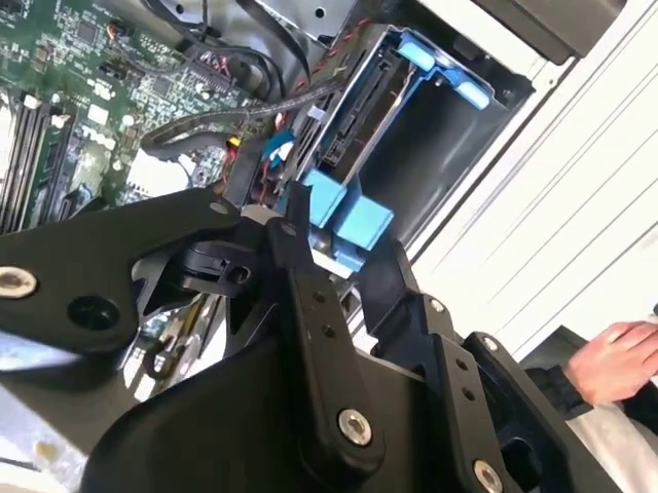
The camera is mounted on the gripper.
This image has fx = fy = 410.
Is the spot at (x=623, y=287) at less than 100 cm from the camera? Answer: yes
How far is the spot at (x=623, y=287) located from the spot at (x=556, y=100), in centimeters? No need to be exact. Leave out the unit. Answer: 35
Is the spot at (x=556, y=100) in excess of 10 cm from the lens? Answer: yes
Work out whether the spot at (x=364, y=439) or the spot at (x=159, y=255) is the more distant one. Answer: spot at (x=159, y=255)
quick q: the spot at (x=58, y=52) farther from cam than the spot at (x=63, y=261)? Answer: yes
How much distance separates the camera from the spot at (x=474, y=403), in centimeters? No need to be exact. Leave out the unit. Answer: 9
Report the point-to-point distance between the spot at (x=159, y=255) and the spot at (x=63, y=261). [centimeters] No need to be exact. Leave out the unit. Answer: 2
